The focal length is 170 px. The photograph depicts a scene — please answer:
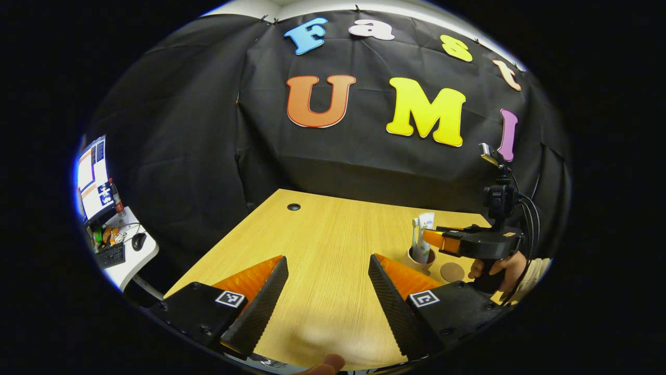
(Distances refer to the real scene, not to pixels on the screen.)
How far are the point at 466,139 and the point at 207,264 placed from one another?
1.109 metres

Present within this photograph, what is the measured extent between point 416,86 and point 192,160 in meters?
1.039

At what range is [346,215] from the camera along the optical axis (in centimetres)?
64.6

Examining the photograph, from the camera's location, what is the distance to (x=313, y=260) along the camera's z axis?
418 millimetres

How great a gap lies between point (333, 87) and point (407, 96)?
316mm

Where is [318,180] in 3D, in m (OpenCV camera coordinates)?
(-0.062, -0.061, 0.757)

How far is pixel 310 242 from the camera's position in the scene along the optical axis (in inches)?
19.20

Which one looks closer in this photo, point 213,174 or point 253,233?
point 253,233

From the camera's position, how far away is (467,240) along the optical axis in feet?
0.635

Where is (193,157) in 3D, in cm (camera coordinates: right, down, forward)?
(-60.5, -17.2, 52.9)

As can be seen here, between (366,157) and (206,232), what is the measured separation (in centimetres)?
90.6

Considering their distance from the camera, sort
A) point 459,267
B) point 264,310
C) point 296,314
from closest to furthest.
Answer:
point 264,310, point 296,314, point 459,267

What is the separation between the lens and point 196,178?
0.573 meters

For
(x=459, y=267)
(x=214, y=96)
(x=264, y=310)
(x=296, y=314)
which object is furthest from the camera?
(x=214, y=96)

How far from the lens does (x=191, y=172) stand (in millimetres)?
544

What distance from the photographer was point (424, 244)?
31.8 centimetres

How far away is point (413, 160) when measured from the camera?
63.2cm

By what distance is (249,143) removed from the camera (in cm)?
71.0

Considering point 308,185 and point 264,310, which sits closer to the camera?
point 264,310

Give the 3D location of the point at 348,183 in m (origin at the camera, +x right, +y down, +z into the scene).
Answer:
(0.076, -0.043, 0.736)

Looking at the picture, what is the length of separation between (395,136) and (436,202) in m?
0.413

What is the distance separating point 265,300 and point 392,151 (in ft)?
2.259
